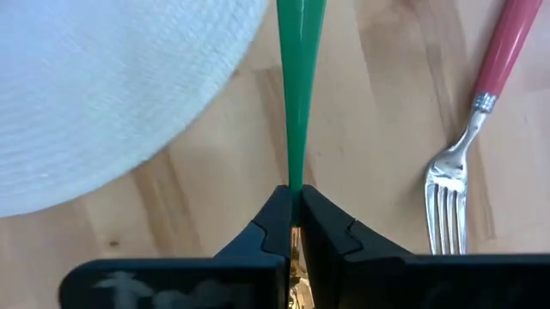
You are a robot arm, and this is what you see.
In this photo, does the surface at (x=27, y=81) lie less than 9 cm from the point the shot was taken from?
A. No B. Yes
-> A.
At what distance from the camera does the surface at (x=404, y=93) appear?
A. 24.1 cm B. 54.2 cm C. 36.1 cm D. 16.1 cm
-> D.
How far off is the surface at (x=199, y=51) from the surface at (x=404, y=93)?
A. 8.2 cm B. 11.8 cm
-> B.
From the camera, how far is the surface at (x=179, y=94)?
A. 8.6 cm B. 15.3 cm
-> B.
